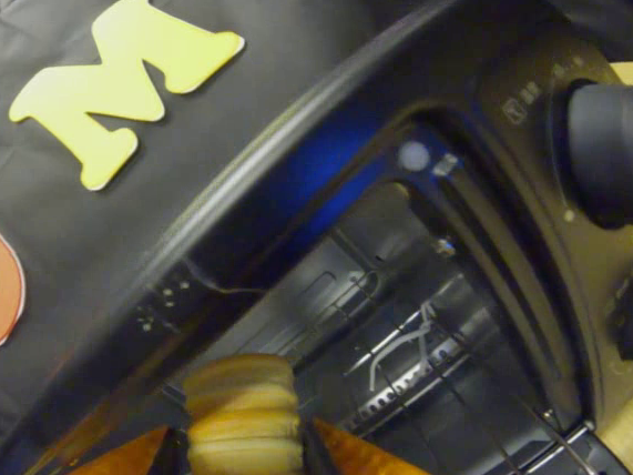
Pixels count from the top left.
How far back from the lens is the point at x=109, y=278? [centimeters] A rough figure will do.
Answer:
approx. 46 centimeters
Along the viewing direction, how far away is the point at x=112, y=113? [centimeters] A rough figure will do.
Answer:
approx. 46 centimeters
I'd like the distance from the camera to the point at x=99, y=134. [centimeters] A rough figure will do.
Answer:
approx. 46 centimeters
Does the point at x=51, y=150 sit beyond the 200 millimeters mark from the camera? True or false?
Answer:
true
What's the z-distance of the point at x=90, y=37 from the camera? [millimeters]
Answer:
approx. 458 millimeters
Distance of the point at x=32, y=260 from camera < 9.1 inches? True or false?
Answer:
false
